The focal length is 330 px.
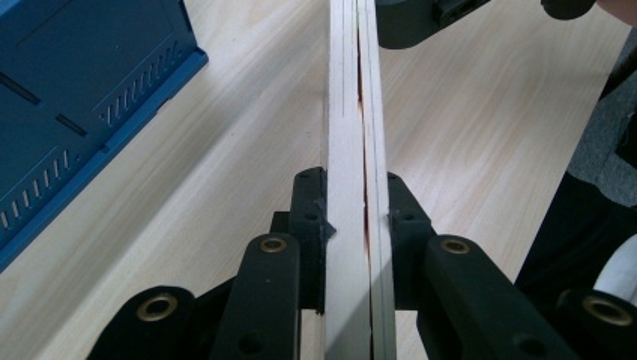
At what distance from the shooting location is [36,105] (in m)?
0.133

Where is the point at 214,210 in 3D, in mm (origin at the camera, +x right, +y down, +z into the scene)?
(-60, 19, 190)

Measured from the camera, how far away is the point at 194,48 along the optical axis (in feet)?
0.673

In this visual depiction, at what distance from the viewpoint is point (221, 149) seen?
19.9 centimetres

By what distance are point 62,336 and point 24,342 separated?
0.053 feet

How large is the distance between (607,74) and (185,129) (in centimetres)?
32.4

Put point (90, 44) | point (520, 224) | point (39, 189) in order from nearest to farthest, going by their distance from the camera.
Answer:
point (90, 44), point (39, 189), point (520, 224)

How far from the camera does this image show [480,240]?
20.9cm

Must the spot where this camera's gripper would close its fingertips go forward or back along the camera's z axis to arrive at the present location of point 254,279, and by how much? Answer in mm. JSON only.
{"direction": "back", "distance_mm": 50}

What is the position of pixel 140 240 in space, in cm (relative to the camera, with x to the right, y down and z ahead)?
(-9.8, 3.4, 18.0)

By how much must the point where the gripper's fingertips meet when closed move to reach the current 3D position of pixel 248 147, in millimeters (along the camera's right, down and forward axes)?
(-53, -26, 90)

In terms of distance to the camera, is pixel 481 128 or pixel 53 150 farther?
pixel 481 128

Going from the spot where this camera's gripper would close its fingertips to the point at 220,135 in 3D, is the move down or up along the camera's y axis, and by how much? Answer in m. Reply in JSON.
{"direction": "up", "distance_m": 0.033}

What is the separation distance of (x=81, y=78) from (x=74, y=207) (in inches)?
3.00

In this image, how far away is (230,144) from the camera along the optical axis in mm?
201

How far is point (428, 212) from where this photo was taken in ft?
0.685

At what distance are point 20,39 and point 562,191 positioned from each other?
0.382 metres

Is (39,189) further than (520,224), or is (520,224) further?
(520,224)

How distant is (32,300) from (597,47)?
16.70 inches

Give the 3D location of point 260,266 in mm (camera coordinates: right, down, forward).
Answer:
(-11, 18, 66)

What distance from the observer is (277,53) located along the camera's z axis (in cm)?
22.1

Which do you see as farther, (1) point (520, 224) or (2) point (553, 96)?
(2) point (553, 96)

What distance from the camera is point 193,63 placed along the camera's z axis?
20.4cm

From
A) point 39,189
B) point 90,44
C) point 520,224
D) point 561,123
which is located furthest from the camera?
point 561,123

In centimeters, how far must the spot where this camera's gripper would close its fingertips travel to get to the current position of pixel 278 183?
9.3

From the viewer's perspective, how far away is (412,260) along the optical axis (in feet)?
0.245

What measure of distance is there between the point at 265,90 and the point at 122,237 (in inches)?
4.78
